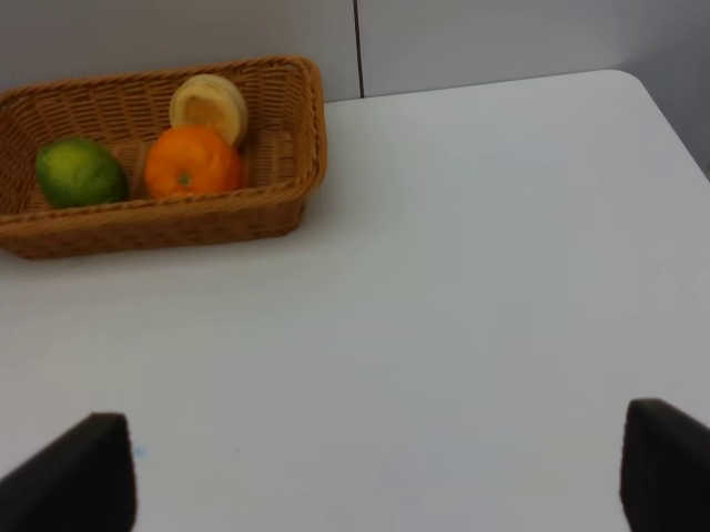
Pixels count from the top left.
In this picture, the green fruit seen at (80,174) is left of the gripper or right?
Left.
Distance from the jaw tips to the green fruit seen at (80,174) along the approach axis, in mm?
393 mm.
